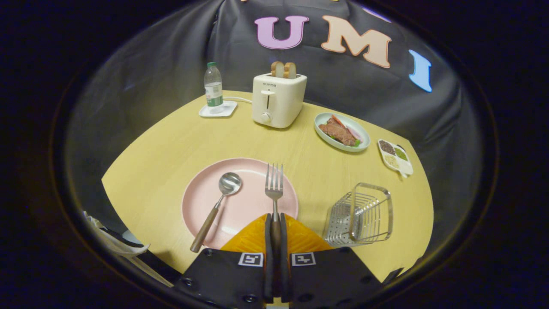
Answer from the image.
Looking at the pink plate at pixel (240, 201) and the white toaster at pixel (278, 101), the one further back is the white toaster.
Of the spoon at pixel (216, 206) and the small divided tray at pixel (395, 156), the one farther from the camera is the small divided tray.
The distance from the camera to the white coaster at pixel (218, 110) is 47.6 cm.
